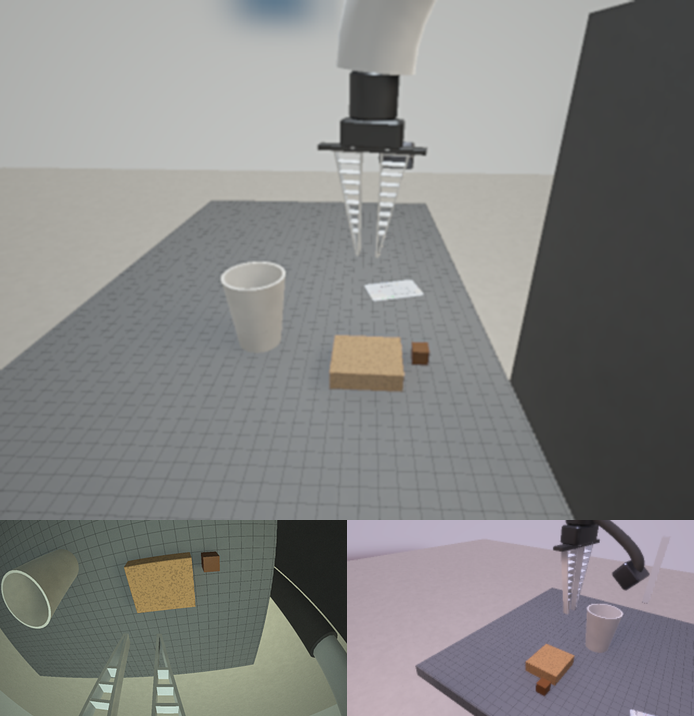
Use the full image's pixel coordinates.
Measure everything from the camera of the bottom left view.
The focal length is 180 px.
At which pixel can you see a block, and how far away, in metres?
[210,562], 0.208 metres

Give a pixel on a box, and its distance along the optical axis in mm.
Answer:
(161, 582), 221 mm

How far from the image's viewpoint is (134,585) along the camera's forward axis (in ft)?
0.733

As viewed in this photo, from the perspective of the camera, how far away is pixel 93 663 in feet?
1.209

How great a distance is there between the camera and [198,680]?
5.606 ft

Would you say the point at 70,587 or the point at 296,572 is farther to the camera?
the point at 296,572

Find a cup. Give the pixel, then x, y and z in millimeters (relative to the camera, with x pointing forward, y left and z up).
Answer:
[49,580], at (153, 131, 40)

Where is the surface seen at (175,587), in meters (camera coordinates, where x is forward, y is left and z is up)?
(0.226, -0.003, 0.039)

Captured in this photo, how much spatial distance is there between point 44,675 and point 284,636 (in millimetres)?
1648

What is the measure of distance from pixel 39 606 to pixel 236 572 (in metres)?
0.279

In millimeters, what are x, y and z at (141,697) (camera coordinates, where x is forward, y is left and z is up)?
(1964, 387, -960)

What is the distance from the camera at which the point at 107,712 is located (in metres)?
2.354

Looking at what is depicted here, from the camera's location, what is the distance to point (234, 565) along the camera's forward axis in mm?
231

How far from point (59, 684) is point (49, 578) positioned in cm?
239.7

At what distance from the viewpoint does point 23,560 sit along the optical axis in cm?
21.0

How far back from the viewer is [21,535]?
184 millimetres

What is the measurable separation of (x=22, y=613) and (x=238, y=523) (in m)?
0.299

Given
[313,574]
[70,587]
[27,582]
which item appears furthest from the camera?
[313,574]

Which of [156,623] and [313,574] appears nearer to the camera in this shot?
[156,623]

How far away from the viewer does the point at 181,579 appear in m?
0.219
